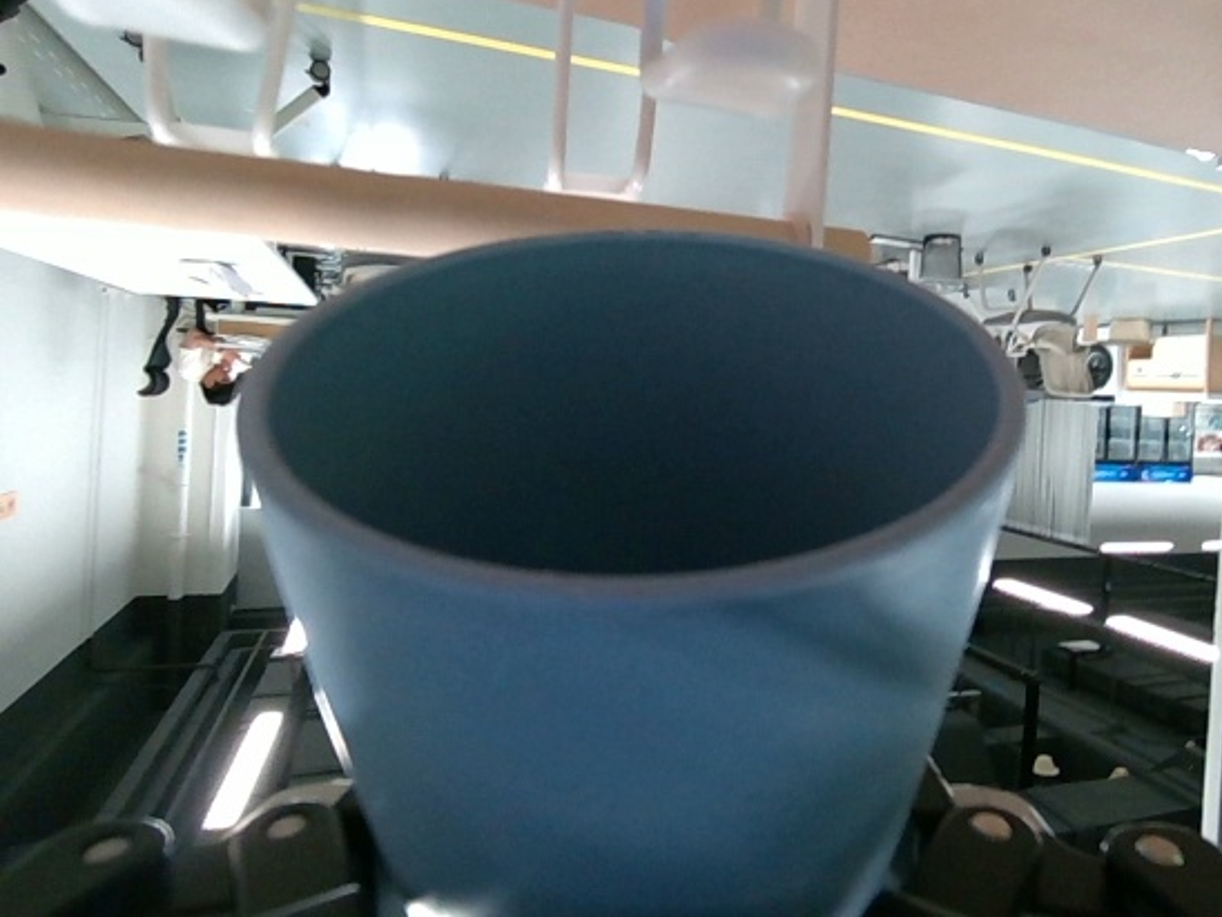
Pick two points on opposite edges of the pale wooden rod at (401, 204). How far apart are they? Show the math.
Actual size ≈ 1.2 cm
Endpoints: (395, 252), (405, 177)
Size in pixels = sqrt((405 - 395)^2 + (252 - 177)^2) = 76 px
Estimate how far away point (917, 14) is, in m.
0.42
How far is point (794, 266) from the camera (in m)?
0.12
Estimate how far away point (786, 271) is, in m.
0.12
